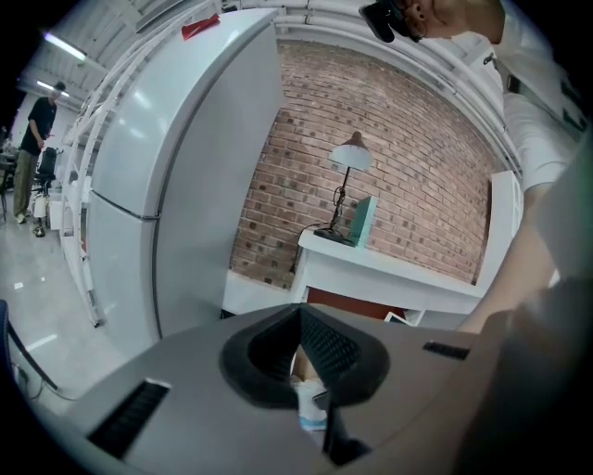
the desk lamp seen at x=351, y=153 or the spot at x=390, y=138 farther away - the spot at x=390, y=138
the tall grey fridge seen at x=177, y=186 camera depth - 27.5 cm
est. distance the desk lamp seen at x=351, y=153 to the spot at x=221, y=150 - 41.9 cm
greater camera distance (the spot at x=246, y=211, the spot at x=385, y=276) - the spot at x=246, y=211
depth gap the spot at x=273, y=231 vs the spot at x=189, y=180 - 47.2 cm
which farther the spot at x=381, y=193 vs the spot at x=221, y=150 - the spot at x=381, y=193
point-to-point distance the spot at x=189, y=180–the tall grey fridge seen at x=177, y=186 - 4.3 cm
